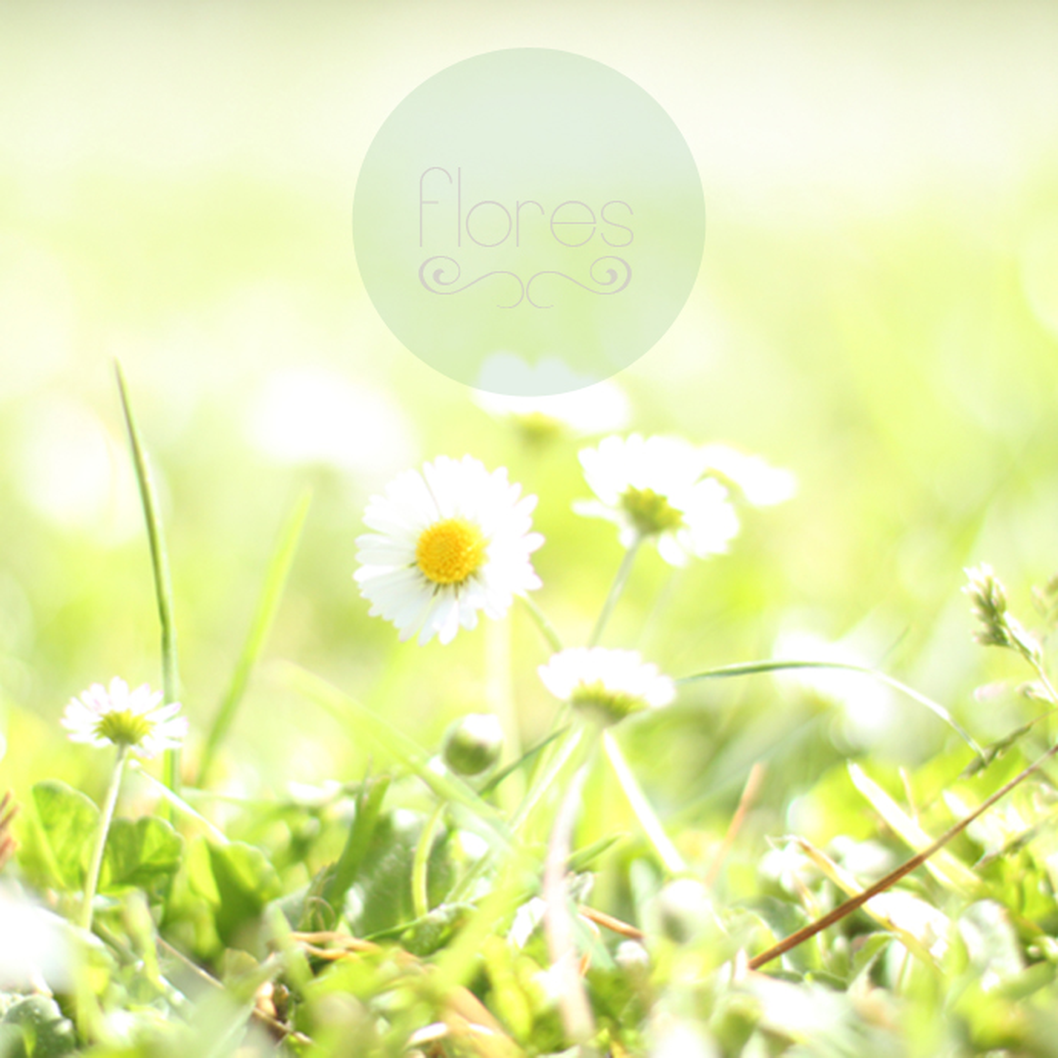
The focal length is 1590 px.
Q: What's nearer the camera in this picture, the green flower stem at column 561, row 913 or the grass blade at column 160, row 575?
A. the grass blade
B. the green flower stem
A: B. the green flower stem
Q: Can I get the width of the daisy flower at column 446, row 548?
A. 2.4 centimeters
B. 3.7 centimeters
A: A. 2.4 centimeters
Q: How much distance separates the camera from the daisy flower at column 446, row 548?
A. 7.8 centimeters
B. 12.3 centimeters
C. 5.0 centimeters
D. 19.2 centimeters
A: D. 19.2 centimeters
